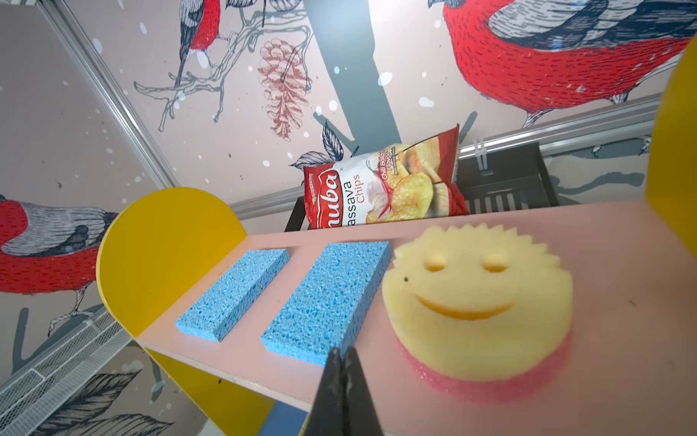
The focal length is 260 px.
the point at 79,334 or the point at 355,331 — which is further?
the point at 79,334

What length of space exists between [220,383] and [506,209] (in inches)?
19.16

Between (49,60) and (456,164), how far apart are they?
847 millimetres

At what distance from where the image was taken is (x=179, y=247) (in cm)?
36.3

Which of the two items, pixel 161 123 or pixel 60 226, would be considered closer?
pixel 60 226

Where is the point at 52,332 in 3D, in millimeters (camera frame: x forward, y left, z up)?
(505, 587, -212)

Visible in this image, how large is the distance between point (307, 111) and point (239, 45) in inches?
6.66

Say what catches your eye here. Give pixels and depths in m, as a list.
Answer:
- smiley sponge [474, 296]: 0.146 m

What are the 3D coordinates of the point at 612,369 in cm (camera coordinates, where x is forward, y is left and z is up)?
(13.1, -12.9, -6.9)

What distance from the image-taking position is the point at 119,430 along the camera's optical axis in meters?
0.573

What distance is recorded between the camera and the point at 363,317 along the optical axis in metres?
0.210

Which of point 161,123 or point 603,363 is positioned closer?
point 603,363

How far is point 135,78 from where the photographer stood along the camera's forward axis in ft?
1.914

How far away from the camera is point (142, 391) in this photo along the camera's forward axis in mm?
618

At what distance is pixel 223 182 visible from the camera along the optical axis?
2.165 ft

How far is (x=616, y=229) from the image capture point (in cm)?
19.5

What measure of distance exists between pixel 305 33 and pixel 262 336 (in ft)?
1.441

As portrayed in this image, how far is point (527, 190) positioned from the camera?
36.3cm
